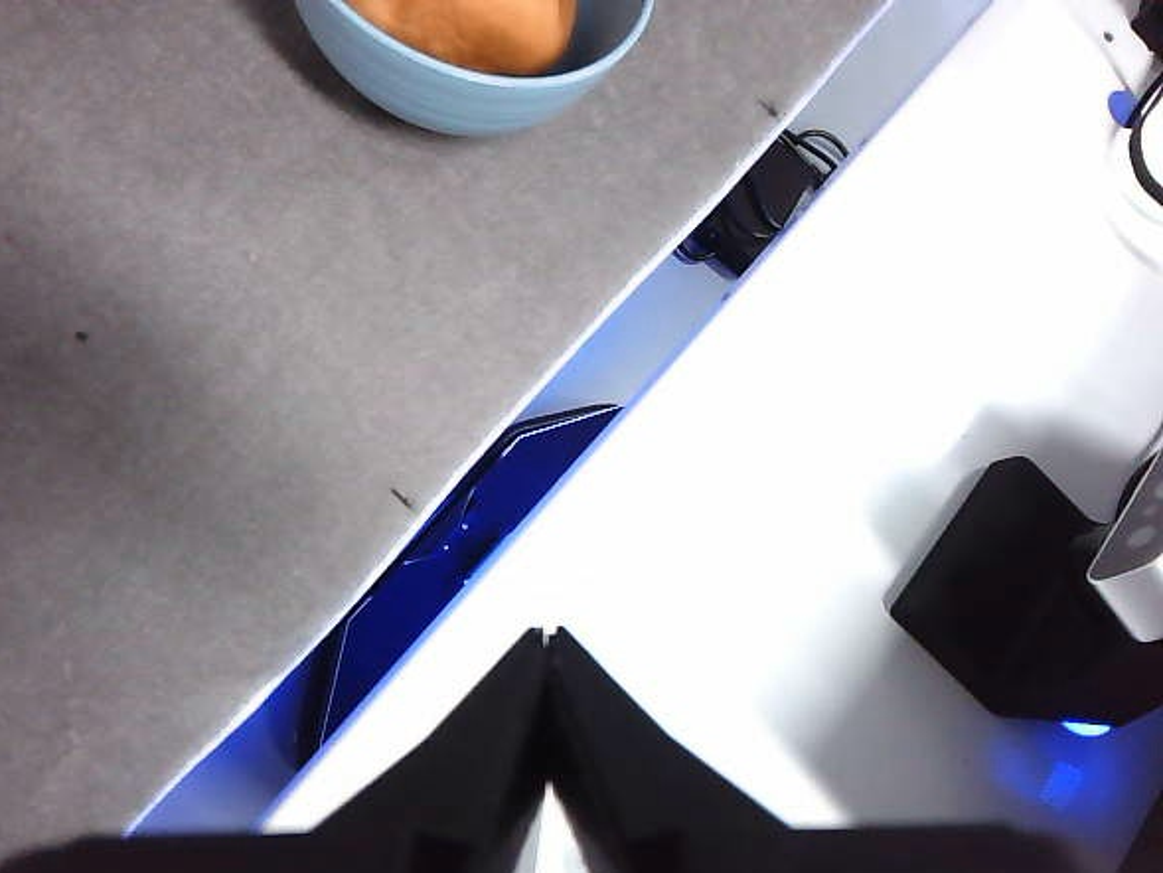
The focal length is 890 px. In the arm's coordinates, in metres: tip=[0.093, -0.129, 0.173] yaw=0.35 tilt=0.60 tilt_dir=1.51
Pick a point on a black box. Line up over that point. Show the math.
Black box: pixel (1023, 593)
Where the gripper would land: (408, 667)
Error right in the image ≈ 0.224 m
Error up in the image ≈ 0.025 m
Image right, in the arm's axes = (cos(yaw), sin(yaw)) = (cos(0.35), sin(0.35)) = (0.939, 0.343)
Image up, in the arm's axes = (-sin(yaw), cos(yaw)) = (-0.343, 0.939)
Move = error right × image right + error up × image up = 0.224 × (0.939, 0.343) + 0.025 × (-0.343, 0.939) = (0.202, 0.100) m
Goal = tip + move = (0.093, -0.129) + (0.202, 0.100) = (0.295, -0.029) m
Length of the move = √(0.202² + 0.100²) = 0.225 m
Lined up before the move (within 0.02 m)? 0.225 ≥ 0.02, so no
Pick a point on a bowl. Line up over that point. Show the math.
Bowl: pixel (474, 95)
Where the gripper would land: (408, 667)
Error right in the image ≈ 0.010 m
Error up in the image ≈ 0.168 m
Image right, in the arm's axes = (cos(yaw), sin(yaw)) = (cos(0.35), sin(0.35)) = (0.939, 0.343)
Image up, in the arm's axes = (-sin(yaw), cos(yaw)) = (-0.343, 0.939)
Move = error right × image right + error up × image up = 0.010 × (0.939, 0.343) + 0.168 × (-0.343, 0.939) = (-0.048, 0.161) m
Goal = tip + move = (0.093, -0.129) + (-0.048, 0.161) = (0.045, 0.032) m
Length of the move = √((-0.048)² + 0.161²) = 0.168 m
Lined up before the move (within 0.02 m)? 0.168 ≥ 0.02, so no
